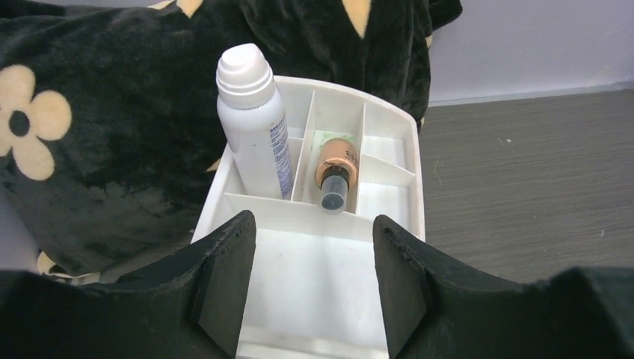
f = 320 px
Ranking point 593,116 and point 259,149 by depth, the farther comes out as point 593,116.
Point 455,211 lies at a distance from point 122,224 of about 48.7 cm.
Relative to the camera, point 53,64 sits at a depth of 32.3 cm.
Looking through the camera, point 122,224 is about 39.5 cm away.
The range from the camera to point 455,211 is 53.2 cm.
